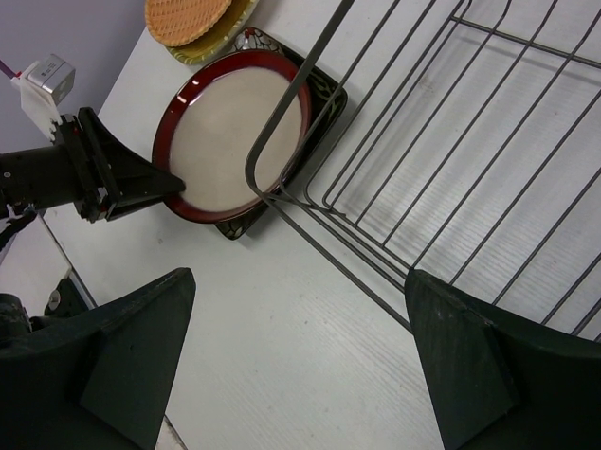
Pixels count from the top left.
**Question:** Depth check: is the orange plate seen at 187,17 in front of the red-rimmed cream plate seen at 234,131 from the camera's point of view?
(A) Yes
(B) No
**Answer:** (B) No

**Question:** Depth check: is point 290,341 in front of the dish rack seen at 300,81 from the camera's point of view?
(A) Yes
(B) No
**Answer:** (B) No

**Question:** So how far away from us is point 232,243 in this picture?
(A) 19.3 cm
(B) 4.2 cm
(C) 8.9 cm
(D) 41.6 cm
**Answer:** (D) 41.6 cm

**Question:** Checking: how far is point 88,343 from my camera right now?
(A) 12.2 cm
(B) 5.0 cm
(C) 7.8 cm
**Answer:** (C) 7.8 cm

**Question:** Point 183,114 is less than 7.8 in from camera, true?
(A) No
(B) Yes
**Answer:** (A) No

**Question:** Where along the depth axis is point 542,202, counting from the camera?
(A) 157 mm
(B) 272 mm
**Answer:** (B) 272 mm

